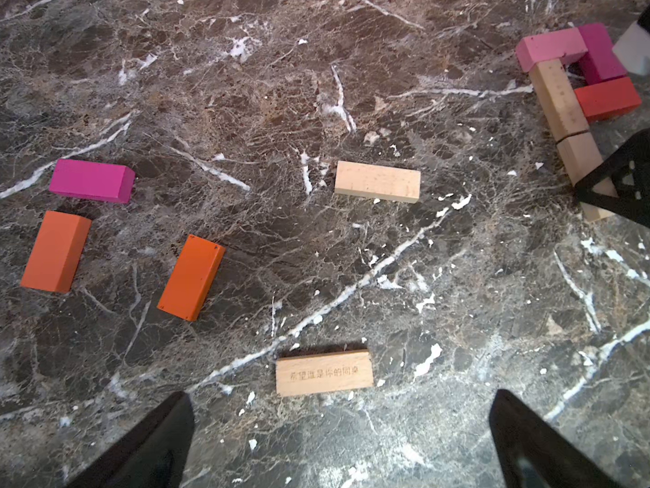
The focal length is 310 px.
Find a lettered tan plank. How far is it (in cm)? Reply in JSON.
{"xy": [323, 373], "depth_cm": 23.6}
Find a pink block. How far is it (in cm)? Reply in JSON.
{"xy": [80, 179], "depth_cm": 26.3}
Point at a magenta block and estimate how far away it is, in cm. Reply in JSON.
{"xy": [602, 67], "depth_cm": 30.3}
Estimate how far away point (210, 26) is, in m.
0.317
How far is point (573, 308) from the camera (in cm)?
26.6
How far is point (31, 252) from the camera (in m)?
0.249
